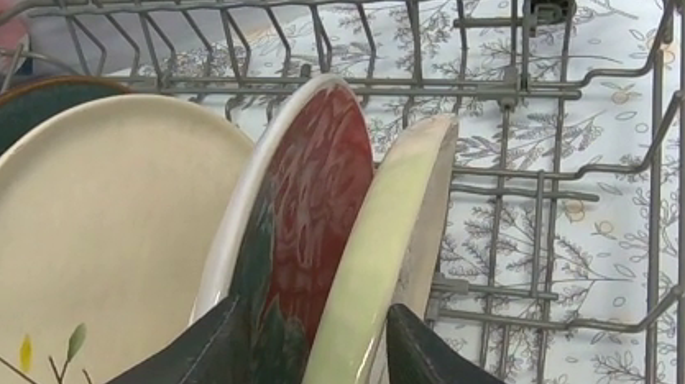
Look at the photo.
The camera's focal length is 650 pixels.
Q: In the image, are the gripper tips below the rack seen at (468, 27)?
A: yes
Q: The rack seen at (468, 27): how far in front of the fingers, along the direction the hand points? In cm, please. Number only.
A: 25.3
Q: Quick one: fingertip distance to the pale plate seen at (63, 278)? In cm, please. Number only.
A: 12.6
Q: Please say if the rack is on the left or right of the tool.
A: right
